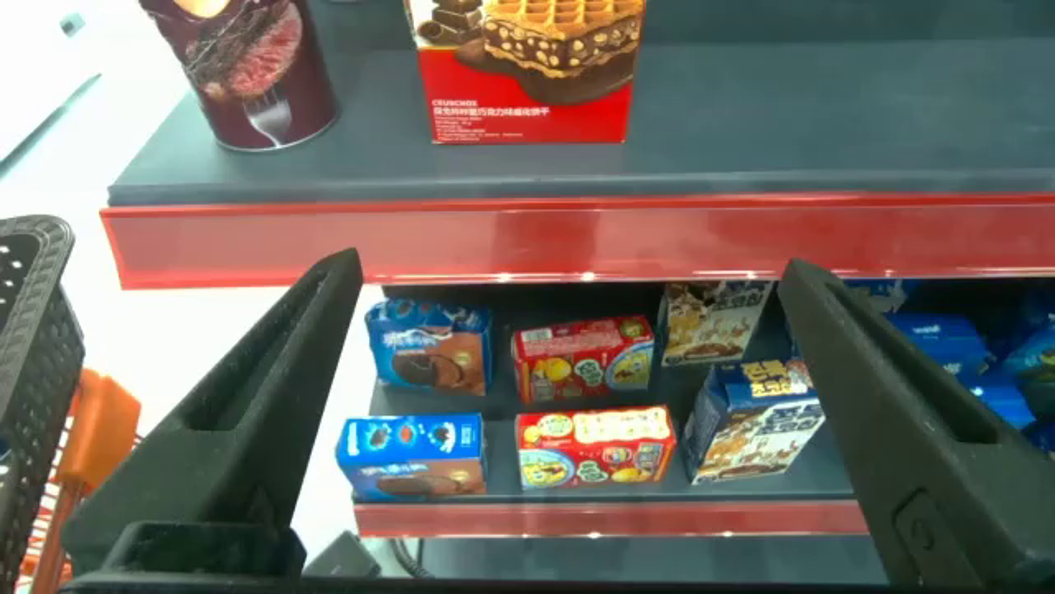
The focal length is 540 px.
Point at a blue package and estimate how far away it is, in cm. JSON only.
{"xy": [407, 456], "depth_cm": 49.9}
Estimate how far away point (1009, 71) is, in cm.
30.8
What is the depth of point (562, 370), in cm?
59.8
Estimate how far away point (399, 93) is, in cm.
29.9
